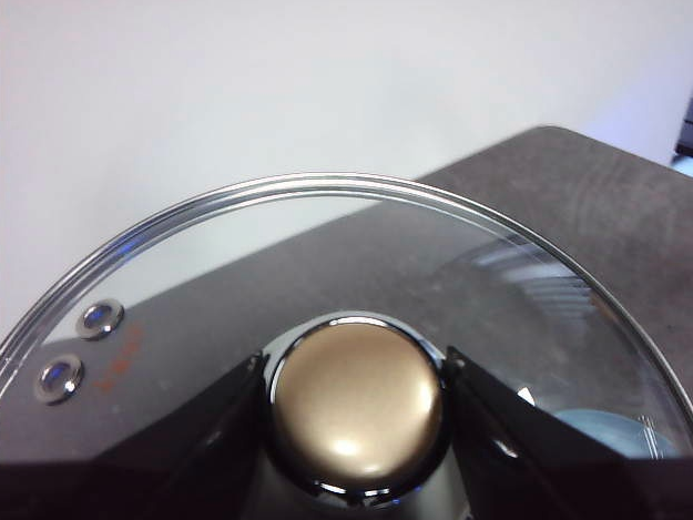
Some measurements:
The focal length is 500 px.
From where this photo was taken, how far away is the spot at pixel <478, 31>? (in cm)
approx. 95.4 centimeters
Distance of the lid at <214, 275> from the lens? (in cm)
approx. 81.3 centimeters
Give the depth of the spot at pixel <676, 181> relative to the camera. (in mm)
approx. 939 millimeters
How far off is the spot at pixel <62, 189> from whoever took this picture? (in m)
approx. 0.706 meters
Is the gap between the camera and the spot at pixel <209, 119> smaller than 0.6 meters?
no
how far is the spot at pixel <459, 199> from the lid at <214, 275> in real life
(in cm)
approx. 63.8 centimeters
